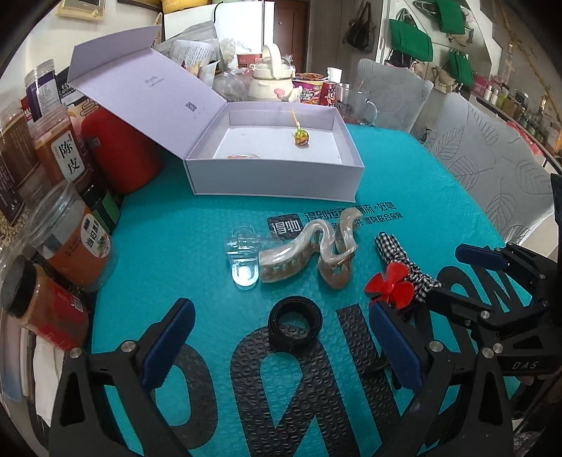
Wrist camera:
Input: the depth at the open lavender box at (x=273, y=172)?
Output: approx. 25.0 cm
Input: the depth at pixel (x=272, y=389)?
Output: approx. 14.1 cm
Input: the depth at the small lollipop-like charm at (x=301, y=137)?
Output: approx. 34.1 cm
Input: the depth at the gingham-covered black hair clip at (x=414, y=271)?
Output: approx. 17.8 cm
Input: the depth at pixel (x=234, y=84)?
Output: approx. 36.1 cm
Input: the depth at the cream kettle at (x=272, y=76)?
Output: approx. 33.8 cm
